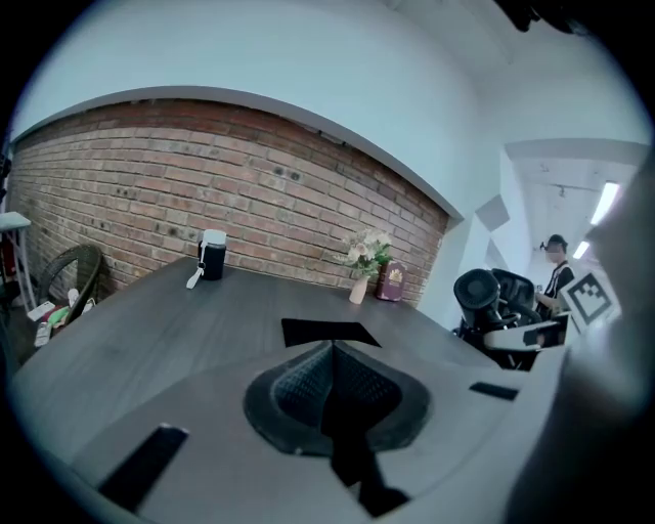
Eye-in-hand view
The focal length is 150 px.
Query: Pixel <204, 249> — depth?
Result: 388 mm
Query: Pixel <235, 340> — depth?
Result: 258 mm
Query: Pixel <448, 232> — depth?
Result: 943 mm
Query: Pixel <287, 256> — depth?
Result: 672 mm
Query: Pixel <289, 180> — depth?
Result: 596 mm
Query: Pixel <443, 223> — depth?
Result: 957 mm
